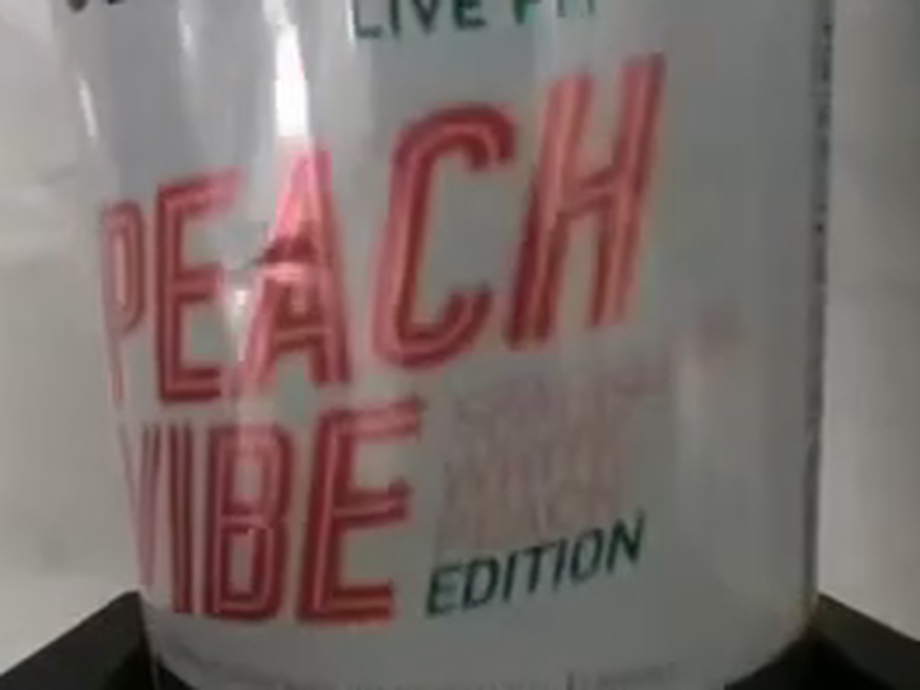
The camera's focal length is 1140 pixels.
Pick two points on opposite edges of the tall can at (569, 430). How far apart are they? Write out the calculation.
True span ≈ 5.0 cm
Opposite edges: (120, 430), (813, 430)
Span in the image = 813 − 120 = 693 px
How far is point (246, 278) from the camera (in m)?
0.072
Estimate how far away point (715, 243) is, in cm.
7.2
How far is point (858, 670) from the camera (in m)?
0.085
